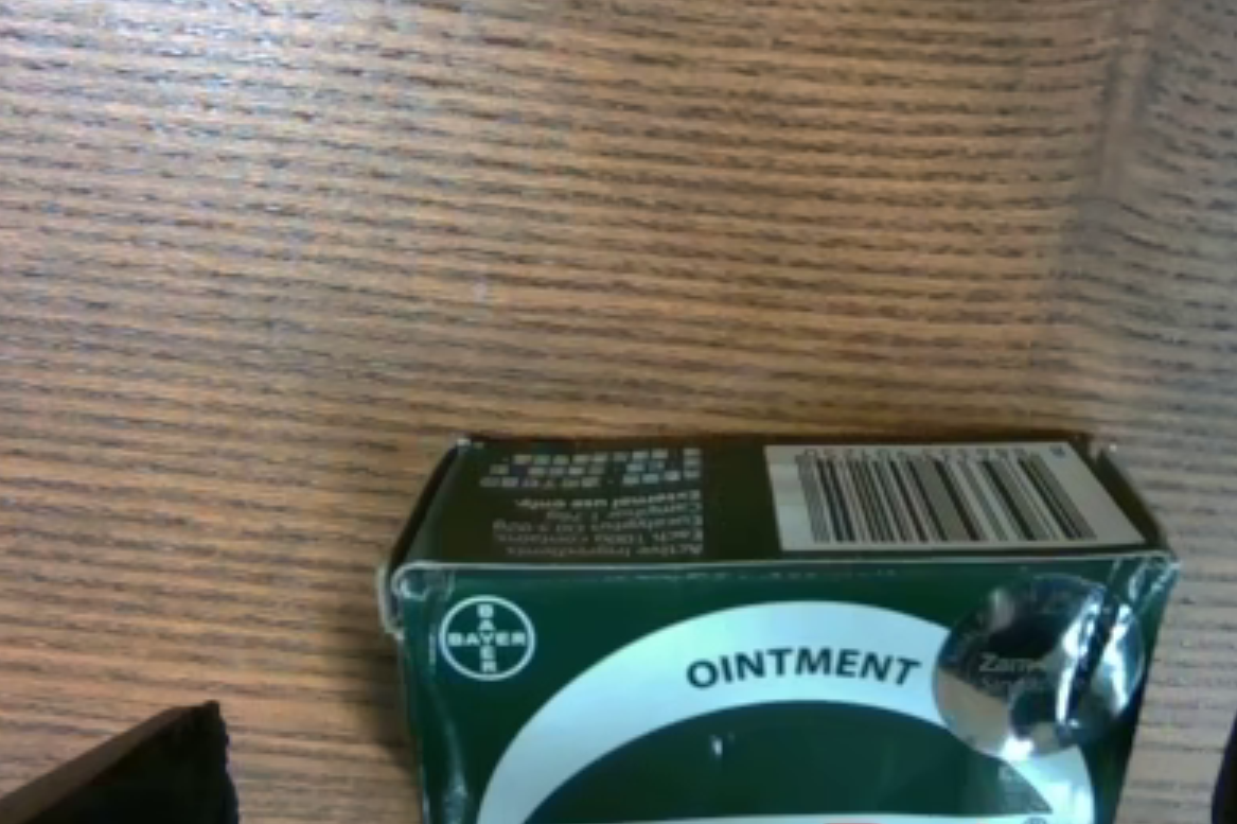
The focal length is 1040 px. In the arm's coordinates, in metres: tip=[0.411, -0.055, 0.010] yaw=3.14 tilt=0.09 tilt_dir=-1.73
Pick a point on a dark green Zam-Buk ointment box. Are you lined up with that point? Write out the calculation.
Dark green Zam-Buk ointment box: pixel (777, 711)
Going straight down, the gripper lands at: (722, 759)
Gap right in the image ≈ 0.004 m
Gap up in the image ≈ 0.010 m
Image right, in the arm's axes = (cos(yaw), sin(yaw)) = (cos(3.14), sin(3.14)) = (-1.000, 0.002)
Image up, in the arm's axes = (-sin(yaw), cos(yaw)) = (-0.002, -1.000)
Move = gap right × image right + gap up × image up = 0.004 × (-1.000, 0.002) + 0.010 × (-0.002, -1.000) = (-0.004, -0.010) m
New position = tip + move = (0.411, -0.055) + (-0.004, -0.010) = (0.407, -0.065) m
Length of the move = √((-0.004)² + (-0.010)²) = 0.011 m
Lined up (within 0.02 m)? 0.011 < 0.02, so yes
